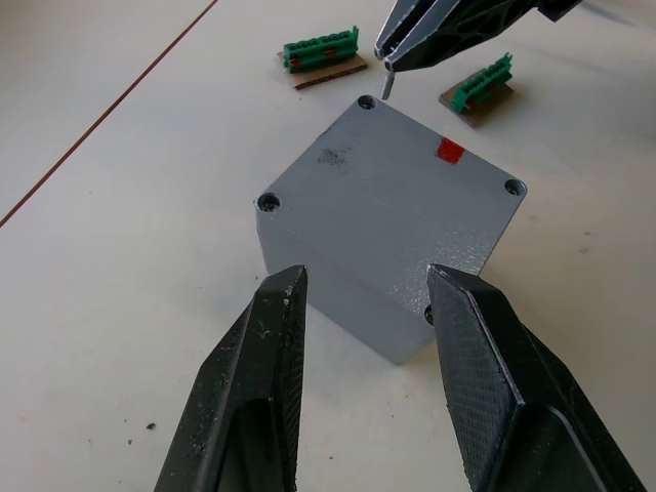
**quick q: point (384, 126) under 60 millimetres from the cam?**
no

**Point (209, 35) vs point (461, 36): is the first one farther from the camera?**
yes

**is point (358, 370) closer than 100 millimetres to the camera**
no

**Which is at a greater distance from the camera, point (267, 332) or point (354, 373)?**
point (354, 373)

**Checking: how far is point (97, 443) from my camera right now, in mm? Roughly is fine.**
around 139 millimetres

